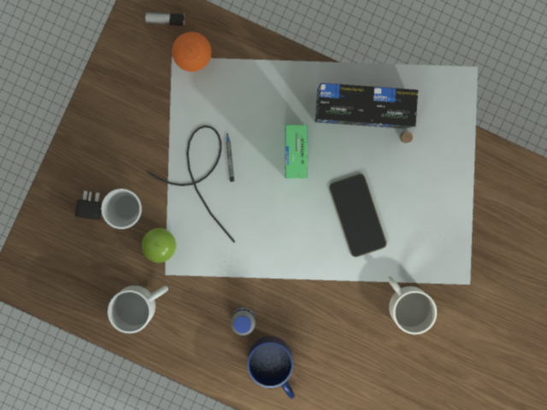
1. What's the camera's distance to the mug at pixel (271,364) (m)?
Approximately 2.87 m
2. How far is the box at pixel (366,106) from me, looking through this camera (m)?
Approximately 2.65 m
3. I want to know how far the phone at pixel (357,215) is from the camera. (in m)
Approximately 2.86 m
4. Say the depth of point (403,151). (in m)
Approximately 2.86 m
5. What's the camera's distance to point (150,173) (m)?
Approximately 2.86 m
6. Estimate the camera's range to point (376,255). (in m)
Approximately 2.87 m
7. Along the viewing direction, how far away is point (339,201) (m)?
Approximately 2.86 m
